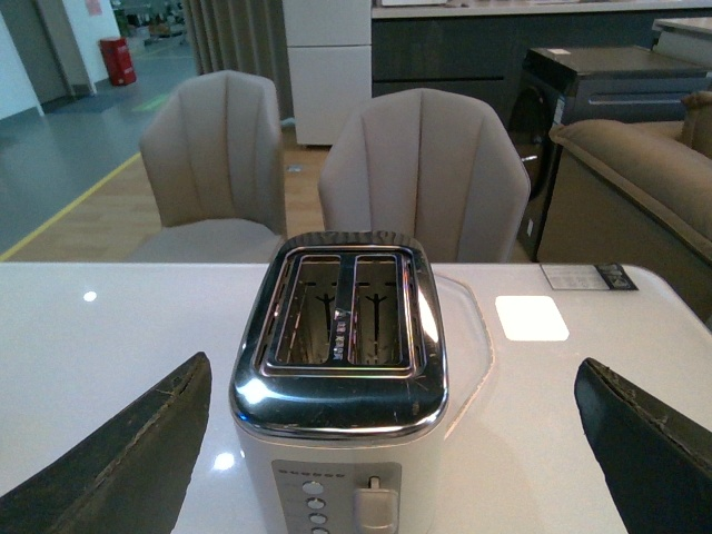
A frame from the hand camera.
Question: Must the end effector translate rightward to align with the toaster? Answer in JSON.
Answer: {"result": false}

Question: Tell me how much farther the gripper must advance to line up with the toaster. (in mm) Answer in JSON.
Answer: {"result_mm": 143}

